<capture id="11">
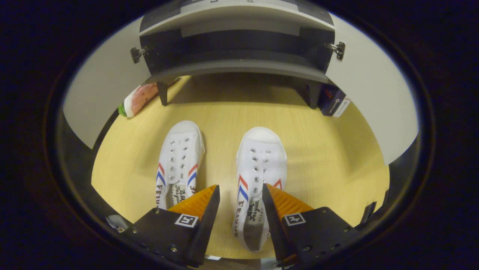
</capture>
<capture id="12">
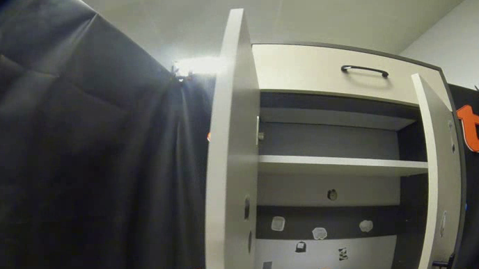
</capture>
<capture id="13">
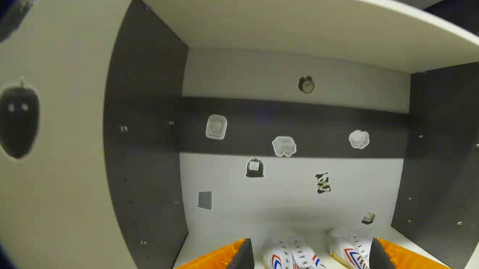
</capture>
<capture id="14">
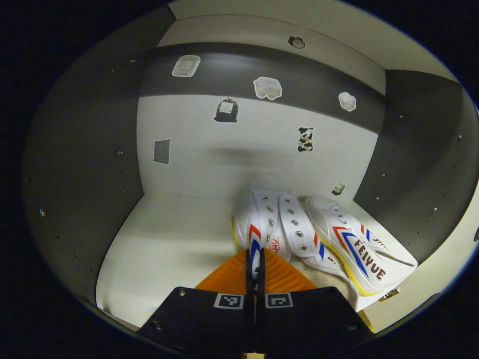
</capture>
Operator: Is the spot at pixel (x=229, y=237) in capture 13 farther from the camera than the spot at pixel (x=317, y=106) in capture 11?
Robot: yes
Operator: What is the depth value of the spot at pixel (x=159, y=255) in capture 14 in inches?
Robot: 6.4 in
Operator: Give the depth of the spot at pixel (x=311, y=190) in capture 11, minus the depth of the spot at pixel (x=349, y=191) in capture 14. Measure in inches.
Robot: -6.2 in
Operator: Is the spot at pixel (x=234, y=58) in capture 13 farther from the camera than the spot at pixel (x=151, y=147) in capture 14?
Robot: yes
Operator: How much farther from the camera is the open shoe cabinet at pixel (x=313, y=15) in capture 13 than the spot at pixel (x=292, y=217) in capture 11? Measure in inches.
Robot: 6.8 in
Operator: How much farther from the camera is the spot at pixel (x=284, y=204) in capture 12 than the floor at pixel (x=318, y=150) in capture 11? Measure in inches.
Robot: 16.0 in
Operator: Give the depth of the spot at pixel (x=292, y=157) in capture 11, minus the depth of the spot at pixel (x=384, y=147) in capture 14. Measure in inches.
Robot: -1.4 in
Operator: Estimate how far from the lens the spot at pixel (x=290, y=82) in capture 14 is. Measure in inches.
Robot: 7.9 in
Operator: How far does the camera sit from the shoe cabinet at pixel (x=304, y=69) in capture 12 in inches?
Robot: 18.7 in
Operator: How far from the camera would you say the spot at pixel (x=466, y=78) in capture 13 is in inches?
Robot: 9.5 in
